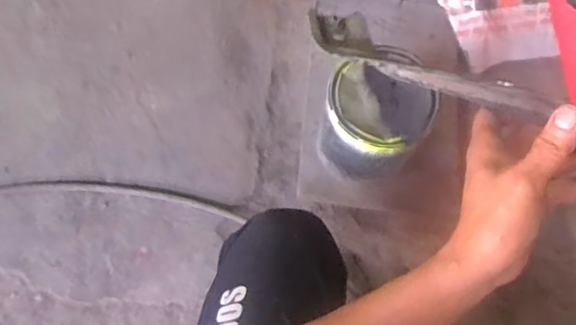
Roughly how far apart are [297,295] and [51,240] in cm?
50.2

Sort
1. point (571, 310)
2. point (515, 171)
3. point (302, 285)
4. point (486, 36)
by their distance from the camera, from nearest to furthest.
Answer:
point (515, 171)
point (302, 285)
point (571, 310)
point (486, 36)

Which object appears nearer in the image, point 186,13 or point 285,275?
point 285,275

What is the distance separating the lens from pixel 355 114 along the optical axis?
733 mm

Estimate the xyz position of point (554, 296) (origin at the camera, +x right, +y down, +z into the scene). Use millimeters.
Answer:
(476, 238, 901)

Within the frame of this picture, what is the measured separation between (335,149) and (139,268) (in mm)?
395

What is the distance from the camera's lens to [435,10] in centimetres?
99.7

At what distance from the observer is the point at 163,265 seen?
34.23 inches

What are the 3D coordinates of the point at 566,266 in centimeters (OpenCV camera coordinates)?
(48.9, 18.2, 88.8)

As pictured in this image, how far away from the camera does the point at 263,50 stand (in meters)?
1.003

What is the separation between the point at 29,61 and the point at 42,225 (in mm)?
326

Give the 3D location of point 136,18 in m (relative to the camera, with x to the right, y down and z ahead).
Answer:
(-0.298, -0.283, 0.996)

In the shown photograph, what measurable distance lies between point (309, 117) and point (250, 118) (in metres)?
0.116

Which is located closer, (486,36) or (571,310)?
(571,310)

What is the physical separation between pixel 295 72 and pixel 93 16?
413 mm

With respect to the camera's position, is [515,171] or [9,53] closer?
[515,171]

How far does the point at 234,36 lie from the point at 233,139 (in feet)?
0.708

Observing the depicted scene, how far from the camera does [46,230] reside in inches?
34.49

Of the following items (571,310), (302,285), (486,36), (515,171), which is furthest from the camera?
(486,36)

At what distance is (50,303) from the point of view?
2.818 feet

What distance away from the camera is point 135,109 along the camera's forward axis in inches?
36.96

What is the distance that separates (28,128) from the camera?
3.045ft

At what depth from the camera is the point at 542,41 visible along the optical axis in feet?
3.185
